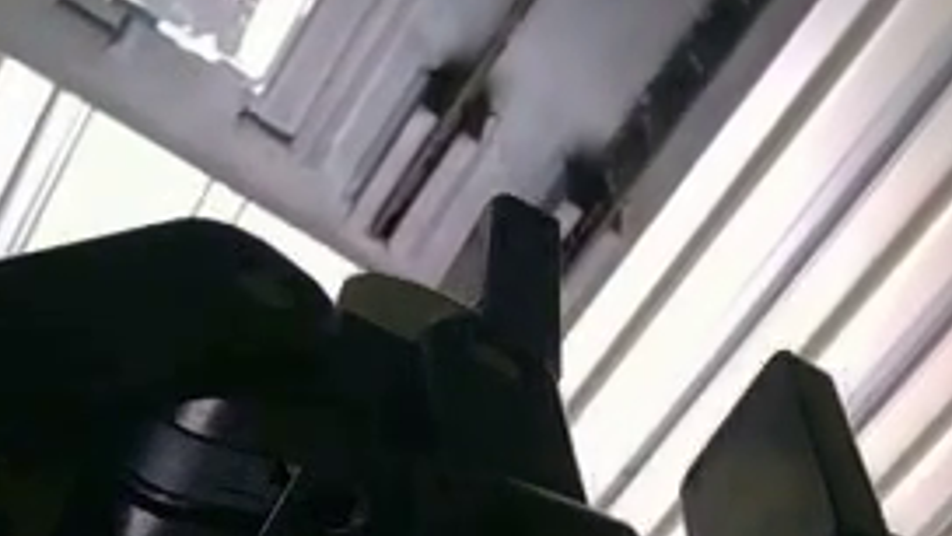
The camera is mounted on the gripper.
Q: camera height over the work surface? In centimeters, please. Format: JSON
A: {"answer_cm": 30.3}
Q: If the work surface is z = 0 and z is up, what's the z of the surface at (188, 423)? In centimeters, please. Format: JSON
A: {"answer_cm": 21.9}
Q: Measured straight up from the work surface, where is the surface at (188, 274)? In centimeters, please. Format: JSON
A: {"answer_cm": 20.9}
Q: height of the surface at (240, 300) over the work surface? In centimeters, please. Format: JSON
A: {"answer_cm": 20.9}
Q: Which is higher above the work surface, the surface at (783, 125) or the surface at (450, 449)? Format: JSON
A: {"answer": "surface at (450, 449)"}
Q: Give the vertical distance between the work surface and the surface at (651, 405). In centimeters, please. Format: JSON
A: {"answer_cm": 0.0}
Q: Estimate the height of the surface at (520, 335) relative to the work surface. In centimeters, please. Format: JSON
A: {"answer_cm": 19.3}
